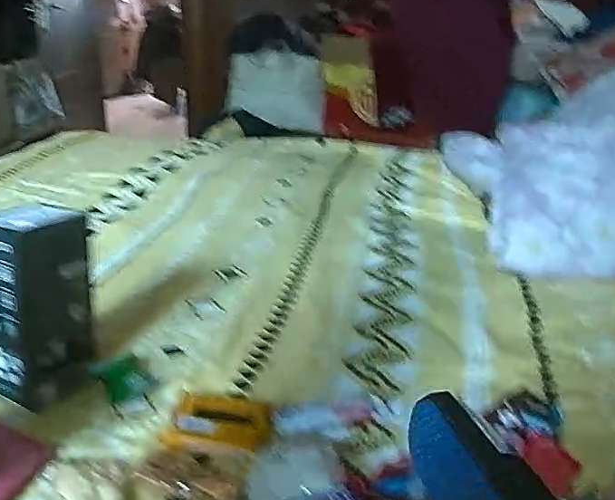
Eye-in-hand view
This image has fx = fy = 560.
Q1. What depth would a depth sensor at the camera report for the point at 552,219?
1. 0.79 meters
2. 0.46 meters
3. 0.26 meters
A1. 1.

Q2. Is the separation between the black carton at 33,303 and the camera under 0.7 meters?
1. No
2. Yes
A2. 2.

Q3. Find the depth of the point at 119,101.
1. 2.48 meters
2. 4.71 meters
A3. 2.

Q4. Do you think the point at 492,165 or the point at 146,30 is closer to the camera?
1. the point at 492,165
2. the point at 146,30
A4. 1.

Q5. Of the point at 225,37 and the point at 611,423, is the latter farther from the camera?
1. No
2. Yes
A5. 1.

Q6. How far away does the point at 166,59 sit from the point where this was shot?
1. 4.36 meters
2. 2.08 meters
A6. 1.

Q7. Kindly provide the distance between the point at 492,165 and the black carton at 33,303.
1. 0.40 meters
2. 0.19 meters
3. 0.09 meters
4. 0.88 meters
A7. 4.

